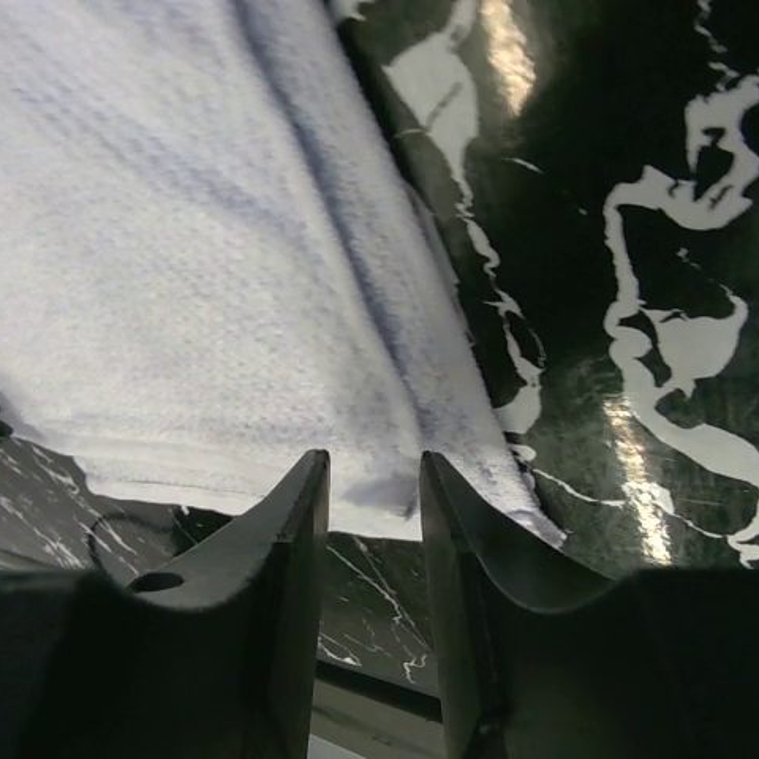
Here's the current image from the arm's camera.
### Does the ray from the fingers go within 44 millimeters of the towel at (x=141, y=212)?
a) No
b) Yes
a

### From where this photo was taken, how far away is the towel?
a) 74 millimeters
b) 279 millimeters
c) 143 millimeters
c

